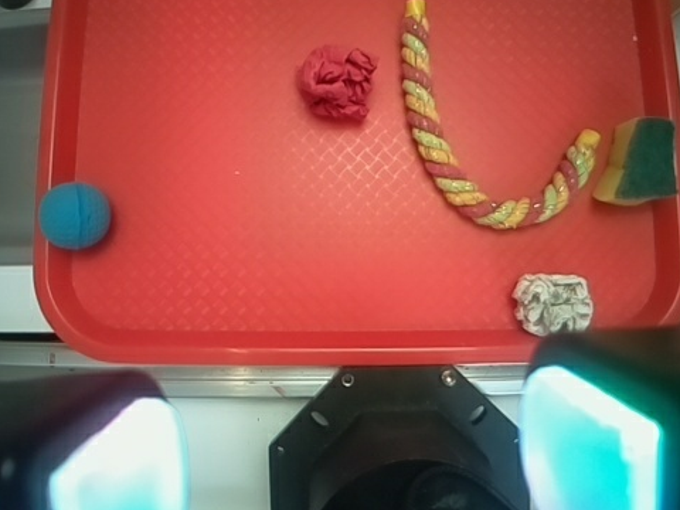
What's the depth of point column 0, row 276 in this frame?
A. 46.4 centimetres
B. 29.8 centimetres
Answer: B
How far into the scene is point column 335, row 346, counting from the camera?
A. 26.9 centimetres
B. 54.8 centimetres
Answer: A
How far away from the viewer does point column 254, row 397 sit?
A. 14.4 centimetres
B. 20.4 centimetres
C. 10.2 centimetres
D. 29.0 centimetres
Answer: D
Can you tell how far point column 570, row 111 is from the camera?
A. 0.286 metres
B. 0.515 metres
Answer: A
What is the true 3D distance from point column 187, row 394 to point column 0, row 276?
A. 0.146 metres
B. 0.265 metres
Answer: A
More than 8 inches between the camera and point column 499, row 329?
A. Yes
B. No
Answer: A
